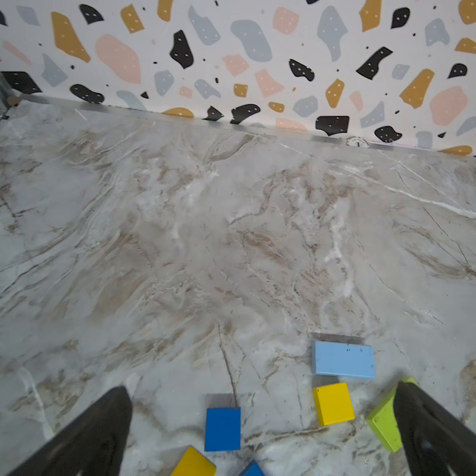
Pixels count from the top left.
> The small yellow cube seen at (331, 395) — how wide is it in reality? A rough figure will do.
about 3 cm
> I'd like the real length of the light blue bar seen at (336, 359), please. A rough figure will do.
about 6 cm
